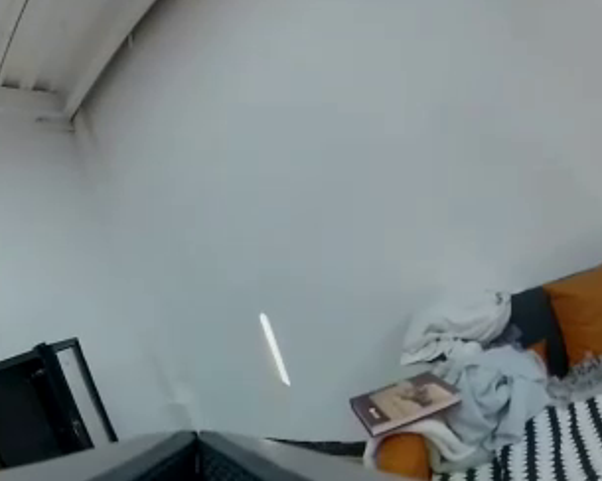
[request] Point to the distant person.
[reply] Not in this picture.
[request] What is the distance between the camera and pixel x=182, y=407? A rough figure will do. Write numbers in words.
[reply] One hundred sixty-three centimetres.
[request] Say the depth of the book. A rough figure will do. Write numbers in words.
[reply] Sixty-seven centimetres.
